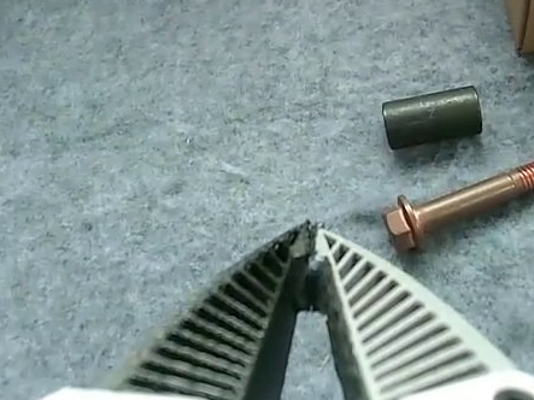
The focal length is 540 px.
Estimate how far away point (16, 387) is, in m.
0.20
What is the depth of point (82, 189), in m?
0.23
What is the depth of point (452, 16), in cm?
23.0
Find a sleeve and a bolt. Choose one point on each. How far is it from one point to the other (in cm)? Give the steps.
Sleeve: at (432, 117), depth ~ 19.4 cm
Bolt: at (493, 193), depth ~ 18.4 cm
Difference across the image ~ 3.3 cm
Depth difference = 19.4 - 18.4 = 1.0 cm
Total distance = sqrt(difference across the image**2 + depth difference**2) = sqrt(3.3**2 + 1.0**2) = 3.4 cm
